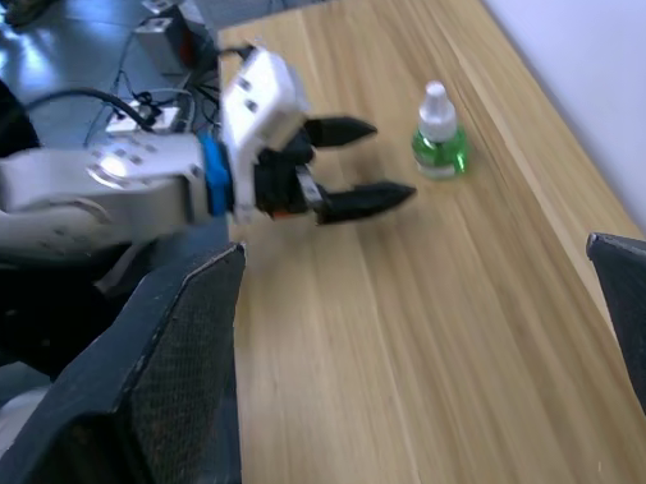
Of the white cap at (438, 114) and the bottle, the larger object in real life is the bottle.
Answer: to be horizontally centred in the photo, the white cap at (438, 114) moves left.
